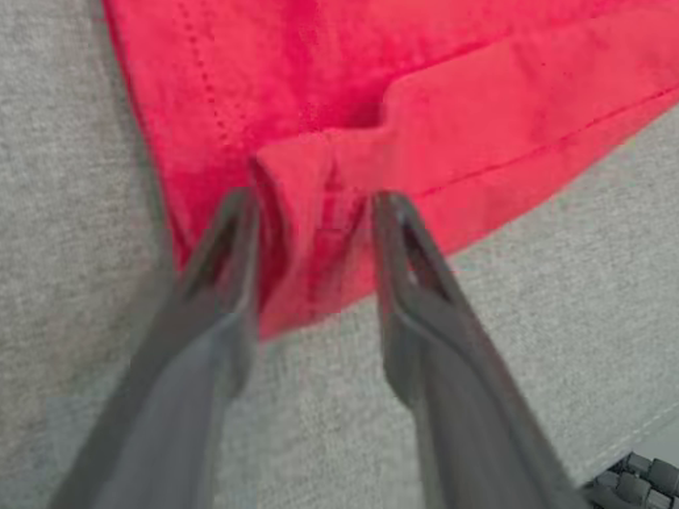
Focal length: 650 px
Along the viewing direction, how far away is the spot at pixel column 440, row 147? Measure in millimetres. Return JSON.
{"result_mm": 141}
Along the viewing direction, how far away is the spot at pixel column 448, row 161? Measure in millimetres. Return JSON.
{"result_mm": 143}
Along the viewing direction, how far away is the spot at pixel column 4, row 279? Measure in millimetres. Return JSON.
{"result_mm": 98}
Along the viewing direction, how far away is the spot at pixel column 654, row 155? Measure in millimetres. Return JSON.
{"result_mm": 200}
